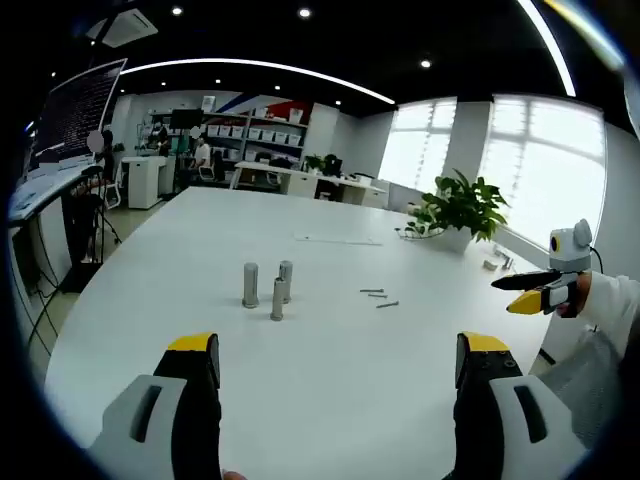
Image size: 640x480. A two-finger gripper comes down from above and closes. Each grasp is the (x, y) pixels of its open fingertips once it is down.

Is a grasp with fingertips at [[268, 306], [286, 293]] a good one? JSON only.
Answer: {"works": true}

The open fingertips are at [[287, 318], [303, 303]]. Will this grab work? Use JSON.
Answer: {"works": false, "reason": "misses"}

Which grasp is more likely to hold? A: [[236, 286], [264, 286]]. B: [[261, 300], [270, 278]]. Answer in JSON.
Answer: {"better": "A", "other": "slips"}

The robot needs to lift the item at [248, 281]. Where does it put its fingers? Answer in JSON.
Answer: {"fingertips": [[235, 285], [264, 287]]}

